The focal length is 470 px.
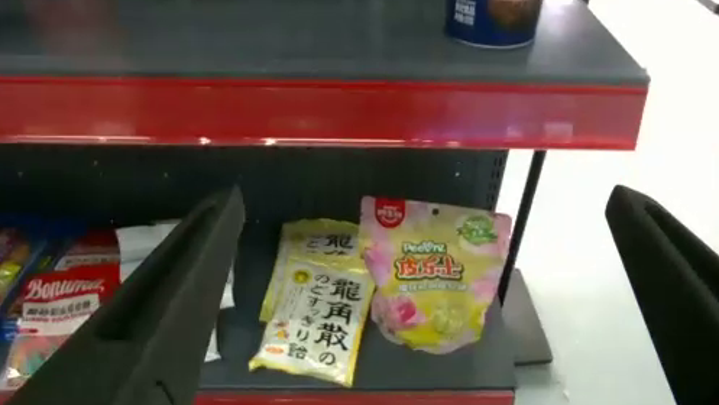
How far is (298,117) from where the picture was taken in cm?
29.2

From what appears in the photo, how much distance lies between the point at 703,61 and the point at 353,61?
2.514m

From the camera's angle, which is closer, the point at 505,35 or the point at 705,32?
the point at 505,35

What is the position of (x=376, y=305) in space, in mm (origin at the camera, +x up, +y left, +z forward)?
(-136, -24, 614)

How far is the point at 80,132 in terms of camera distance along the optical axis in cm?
30.2

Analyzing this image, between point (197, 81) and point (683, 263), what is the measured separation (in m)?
0.268

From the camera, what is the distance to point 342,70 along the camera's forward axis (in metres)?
0.291

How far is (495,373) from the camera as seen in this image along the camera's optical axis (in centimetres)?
58.6

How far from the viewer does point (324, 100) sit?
28.8cm

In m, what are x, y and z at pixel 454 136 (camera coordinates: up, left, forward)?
(0.041, -0.060, 0.294)

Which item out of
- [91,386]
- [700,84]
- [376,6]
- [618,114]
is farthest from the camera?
[700,84]

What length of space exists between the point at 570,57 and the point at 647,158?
5.369 feet

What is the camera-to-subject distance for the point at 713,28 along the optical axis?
236.8cm

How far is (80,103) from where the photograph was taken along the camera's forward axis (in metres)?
0.296

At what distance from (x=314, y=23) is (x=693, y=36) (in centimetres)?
268.7

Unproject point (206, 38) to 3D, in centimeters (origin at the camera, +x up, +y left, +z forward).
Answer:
(11.3, 10.5, 33.6)

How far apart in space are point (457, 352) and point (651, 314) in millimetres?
541

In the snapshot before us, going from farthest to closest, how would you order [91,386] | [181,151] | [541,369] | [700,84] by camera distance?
[700,84] > [541,369] > [181,151] > [91,386]

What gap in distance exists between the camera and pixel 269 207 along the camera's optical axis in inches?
30.65

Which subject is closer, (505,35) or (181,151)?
(505,35)

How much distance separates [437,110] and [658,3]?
2.969 m

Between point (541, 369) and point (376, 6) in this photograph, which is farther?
point (541, 369)

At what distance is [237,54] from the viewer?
0.312 m
